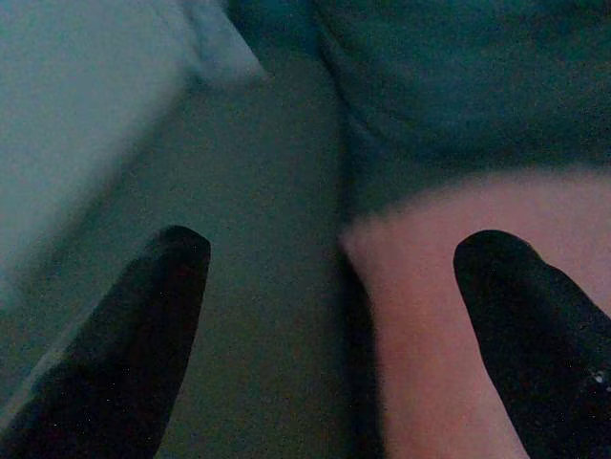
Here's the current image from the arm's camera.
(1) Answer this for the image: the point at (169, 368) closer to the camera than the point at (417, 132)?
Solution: yep
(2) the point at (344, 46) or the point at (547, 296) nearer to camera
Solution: I'd say the point at (547, 296).
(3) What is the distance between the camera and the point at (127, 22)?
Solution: 10 in, roughly.
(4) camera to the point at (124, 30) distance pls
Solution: Around 10 in.
